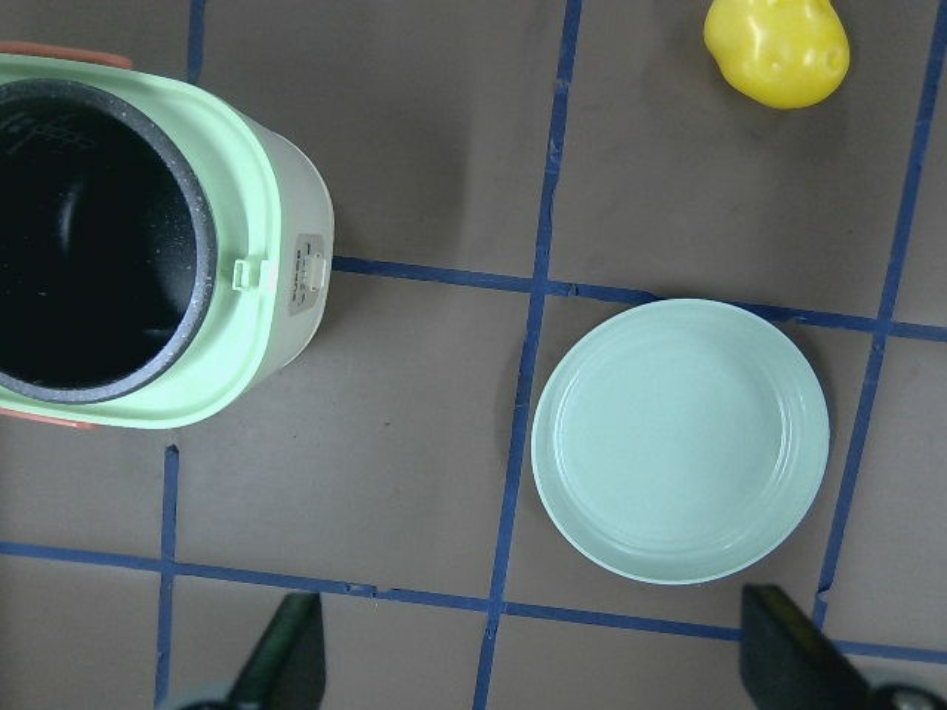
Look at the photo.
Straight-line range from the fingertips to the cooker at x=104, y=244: 14 inches.
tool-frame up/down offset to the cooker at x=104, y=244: Up by 4 inches.
